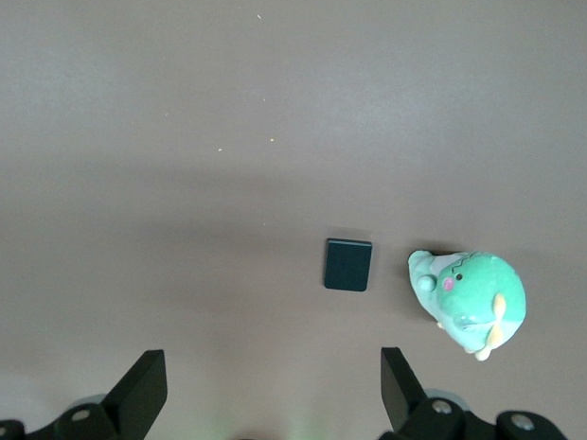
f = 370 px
* **the surface at 227,401 distance from the surface at 510,344:** 51 centimetres
* **the surface at 510,344 distance from lens:** 62 centimetres
* **the surface at 415,363 observed depth:** 64 centimetres
* **the surface at 227,401/the surface at 163,27 closer to camera:** the surface at 163,27
* **the surface at 159,219 → the surface at 415,363 length:** 50 centimetres
* **distance from the surface at 537,50 to the surface at 402,109:** 20 centimetres
* **the surface at 537,50 distance to camera:** 51 centimetres
* **the surface at 159,219 z-depth:** 61 centimetres
